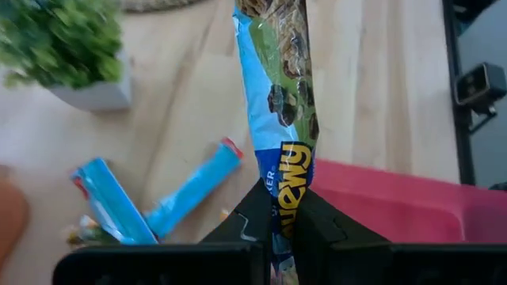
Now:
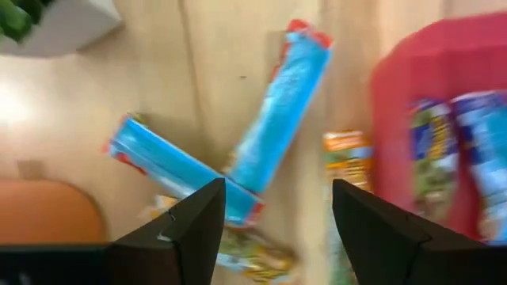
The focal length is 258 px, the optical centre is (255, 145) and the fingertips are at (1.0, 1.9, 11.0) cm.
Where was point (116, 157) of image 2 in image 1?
[73, 179]
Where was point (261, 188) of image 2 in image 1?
[162, 232]
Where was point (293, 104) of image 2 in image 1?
[204, 180]
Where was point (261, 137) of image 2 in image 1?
[178, 195]
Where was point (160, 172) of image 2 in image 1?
[99, 198]
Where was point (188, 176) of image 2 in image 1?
[117, 208]
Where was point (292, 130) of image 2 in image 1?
[198, 197]
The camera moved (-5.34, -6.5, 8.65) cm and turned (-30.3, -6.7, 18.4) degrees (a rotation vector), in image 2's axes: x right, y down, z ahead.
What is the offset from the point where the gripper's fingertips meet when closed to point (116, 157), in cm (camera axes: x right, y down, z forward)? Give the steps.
Same point in image 1: (73, 179)
Lens distortion: small
Without the rotation = (73, 179) rotated by (30.3, 6.7, -18.4) degrees = (110, 93)
Disparity in y = 93 − 157 = -64 px
Pixels from centre = 93 − 145 = -52 px
Depth = (focal length × move down − pixels from centre × move ahead) ÷ disparity = (258 × (-6.5) − (-52) × 8.65) ÷ (-64) = (-1677 − (-449.8)) ÷ (-64) = -1227.2 ÷ (-64) = 19.2 cm
Right of the camera = (x − centre x) × depth ÷ focal length = (116 − 255) × 19.2 ÷ 258 = -10.3 cm
Down from the camera = (y − centre y) × depth ÷ focal length = (157 − 145) × 19.2 ÷ 258 = 0.9 cm
Offset = (right, down, depth) − fingertips = (-10.3, 0.9, 19.2) − (1.0, 1.9, 11.0) = (-11.3, -1.0, 8.2) cm
Between the fingers? no
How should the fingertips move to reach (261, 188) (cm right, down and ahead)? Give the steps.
Same point in image 1: (162, 232)
Lens distortion: small
Without the rotation = (162, 232) rotated by (30.3, 6.7, -18.4) degrees = (207, 112)
Disparity in y = 112 − 188 = -76 px
Pixels from centre = 112 − 145 = -33 px
Depth = (focal length × move down − pixels from centre × move ahead) ÷ disparity = (258 × (-6.5) − (-33) × 8.65) ÷ (-76) = (-1677 − (-285.45)) ÷ (-76) = -1391.55 ÷ (-76) = 18.3 cm
Right of the camera = (x − centre x) × depth ÷ focal length = (261 − 255) × 18.3 ÷ 258 = 0.4 cm
Down from the camera = (y − centre y) × depth ÷ focal length = (188 − 145) × 18.3 ÷ 258 = 3.0 cm
Offset = (right, down, depth) − fingertips = (0.4, 3.0, 18.3) − (1.0, 1.9, 11.0) = (-0.6, 1.1, 7.3) cm
Between the fingers? no
